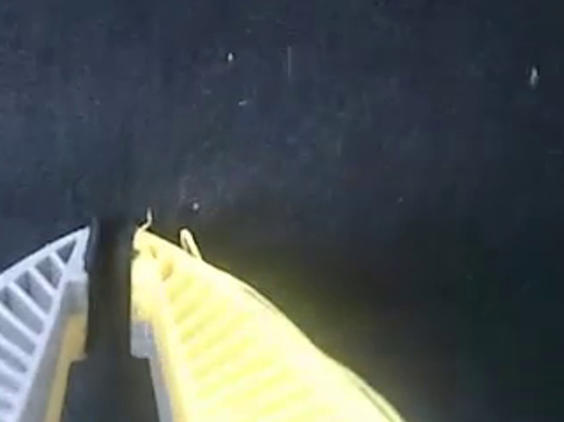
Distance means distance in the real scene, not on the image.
point-to-point distance the spot at [550, 66]–the spot at [317, 279]: 5cm.
line length the spot at [449, 150] to the spot at [280, 244]: 3cm.
the spot at [280, 244] distance from lens: 14cm.
distance camera to the spot at [414, 262]: 14cm.
distance the spot at [205, 48] to the spot at [414, 262]: 5cm.
the spot at [317, 279] z-depth: 14cm.
the spot at [310, 163] distance from viewpoint: 14cm.
